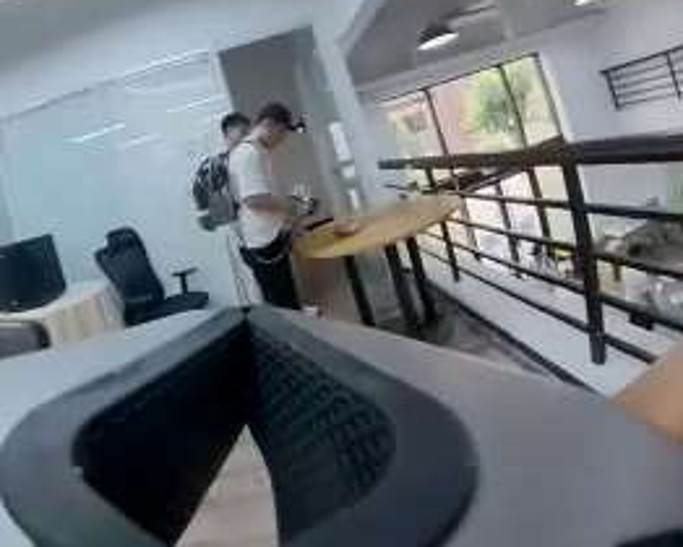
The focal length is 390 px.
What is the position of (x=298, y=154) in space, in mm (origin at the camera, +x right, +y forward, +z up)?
(-419, 3921, 1185)

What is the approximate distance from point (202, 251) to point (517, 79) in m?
6.139

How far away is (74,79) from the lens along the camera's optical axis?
2.519 meters

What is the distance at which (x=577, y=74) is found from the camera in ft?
19.954

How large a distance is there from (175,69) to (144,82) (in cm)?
29.1

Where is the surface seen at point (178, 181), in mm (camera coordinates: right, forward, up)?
(-1279, 2910, 679)

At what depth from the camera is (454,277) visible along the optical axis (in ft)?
9.065

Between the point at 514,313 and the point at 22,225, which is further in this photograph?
the point at 22,225

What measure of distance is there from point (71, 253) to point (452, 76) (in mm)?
6070

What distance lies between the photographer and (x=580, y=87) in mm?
6149

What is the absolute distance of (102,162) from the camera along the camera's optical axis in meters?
2.755

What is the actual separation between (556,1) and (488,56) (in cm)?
143.9

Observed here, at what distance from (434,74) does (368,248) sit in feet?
17.429

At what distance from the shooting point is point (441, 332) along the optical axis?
2.425m

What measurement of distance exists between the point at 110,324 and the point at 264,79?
7.778 ft

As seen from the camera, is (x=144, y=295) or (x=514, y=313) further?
(x=144, y=295)

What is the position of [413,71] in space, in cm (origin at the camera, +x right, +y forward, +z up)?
(129.3, 594.4, 317.0)

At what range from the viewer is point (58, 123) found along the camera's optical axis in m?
2.596

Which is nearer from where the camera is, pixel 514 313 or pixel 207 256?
pixel 514 313

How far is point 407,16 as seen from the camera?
16.263 ft

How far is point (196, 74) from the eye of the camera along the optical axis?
2.744 m
